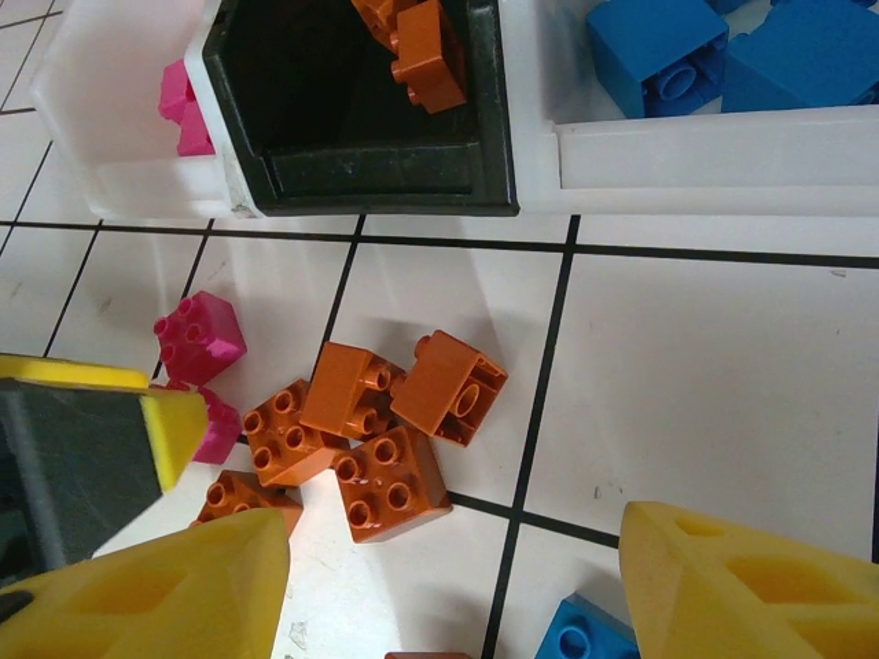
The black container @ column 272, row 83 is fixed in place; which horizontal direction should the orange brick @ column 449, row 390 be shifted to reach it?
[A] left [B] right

[A] left

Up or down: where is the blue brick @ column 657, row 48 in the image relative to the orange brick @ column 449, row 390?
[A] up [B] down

[A] up

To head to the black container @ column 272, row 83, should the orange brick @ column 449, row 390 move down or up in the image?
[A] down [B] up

[B] up

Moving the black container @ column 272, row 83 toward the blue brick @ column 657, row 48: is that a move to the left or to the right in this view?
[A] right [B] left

[A] right

